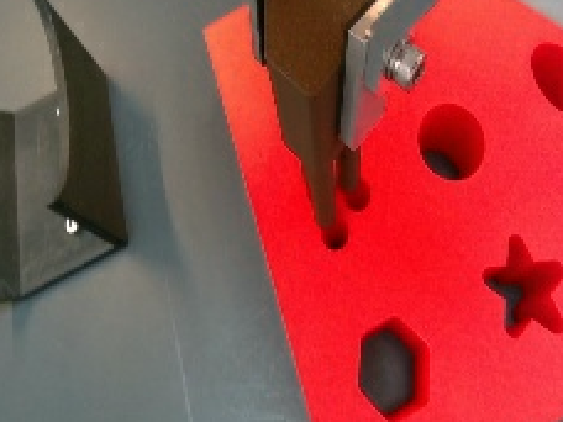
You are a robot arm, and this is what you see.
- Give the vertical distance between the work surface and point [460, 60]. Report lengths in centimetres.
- roughly 4.9 cm
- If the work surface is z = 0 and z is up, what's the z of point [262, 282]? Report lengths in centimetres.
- roughly 0.0 cm
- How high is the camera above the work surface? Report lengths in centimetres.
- roughly 24.9 cm
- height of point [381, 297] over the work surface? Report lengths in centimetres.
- roughly 5.0 cm
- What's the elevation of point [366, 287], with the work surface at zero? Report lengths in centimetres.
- roughly 5.0 cm
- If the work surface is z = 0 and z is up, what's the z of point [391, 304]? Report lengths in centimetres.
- roughly 5.0 cm
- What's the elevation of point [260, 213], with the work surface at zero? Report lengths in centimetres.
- roughly 5.0 cm
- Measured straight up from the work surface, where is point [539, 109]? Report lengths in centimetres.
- roughly 4.9 cm
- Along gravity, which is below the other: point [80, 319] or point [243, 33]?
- point [80, 319]
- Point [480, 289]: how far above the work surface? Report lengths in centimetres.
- roughly 5.0 cm
